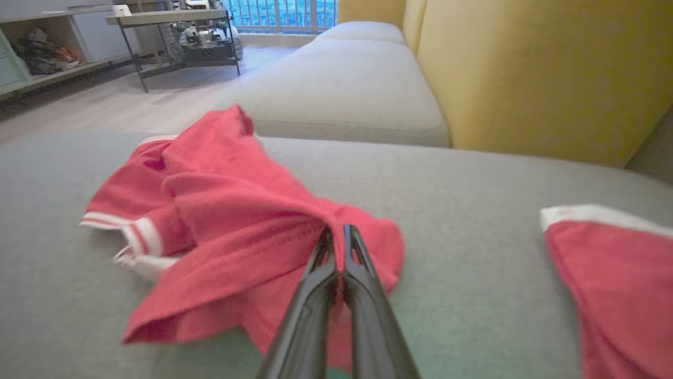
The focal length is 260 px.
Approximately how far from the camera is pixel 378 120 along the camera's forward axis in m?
0.536

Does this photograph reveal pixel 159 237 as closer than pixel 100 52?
Yes

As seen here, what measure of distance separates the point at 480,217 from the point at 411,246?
8.0 cm

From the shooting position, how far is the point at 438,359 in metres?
0.145

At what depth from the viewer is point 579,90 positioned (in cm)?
38.9

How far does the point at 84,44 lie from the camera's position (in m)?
1.802

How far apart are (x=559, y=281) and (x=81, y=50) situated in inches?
113.63

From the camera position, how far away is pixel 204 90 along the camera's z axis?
6.031ft

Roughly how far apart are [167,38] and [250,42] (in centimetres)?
132.4

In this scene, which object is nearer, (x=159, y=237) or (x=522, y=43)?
(x=159, y=237)

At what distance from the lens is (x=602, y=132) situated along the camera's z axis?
41.9 cm

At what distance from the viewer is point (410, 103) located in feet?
1.934

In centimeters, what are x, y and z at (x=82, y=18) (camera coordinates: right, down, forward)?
(-183.5, -139.0, 174.2)

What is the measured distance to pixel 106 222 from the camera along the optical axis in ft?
0.645

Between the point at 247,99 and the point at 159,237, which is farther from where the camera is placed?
the point at 247,99

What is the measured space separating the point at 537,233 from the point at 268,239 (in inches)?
8.94

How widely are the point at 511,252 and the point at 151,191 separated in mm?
296

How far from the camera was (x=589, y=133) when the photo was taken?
42.5 cm

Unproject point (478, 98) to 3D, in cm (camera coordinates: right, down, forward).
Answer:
(26.1, -20.8, 47.2)

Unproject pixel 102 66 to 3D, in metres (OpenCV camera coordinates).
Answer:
(-2.159, -1.341, 2.294)

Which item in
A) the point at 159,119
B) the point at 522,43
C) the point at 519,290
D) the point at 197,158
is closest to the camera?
the point at 519,290

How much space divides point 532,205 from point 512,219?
0.136 feet

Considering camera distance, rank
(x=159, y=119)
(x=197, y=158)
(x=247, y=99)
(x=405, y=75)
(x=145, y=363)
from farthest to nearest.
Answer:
(x=159, y=119), (x=405, y=75), (x=247, y=99), (x=197, y=158), (x=145, y=363)
